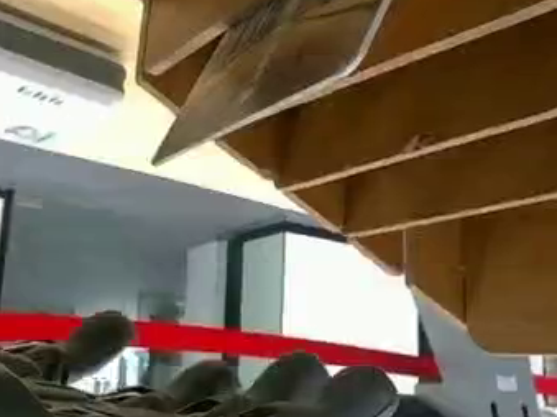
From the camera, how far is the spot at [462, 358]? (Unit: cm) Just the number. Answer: 149.2
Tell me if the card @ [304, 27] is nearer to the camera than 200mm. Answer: Yes
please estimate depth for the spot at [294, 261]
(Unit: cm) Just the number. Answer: 319.6
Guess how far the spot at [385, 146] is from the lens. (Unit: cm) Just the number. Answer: 16.9
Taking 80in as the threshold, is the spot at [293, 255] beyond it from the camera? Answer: Yes
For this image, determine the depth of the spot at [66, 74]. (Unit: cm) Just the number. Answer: 31.2
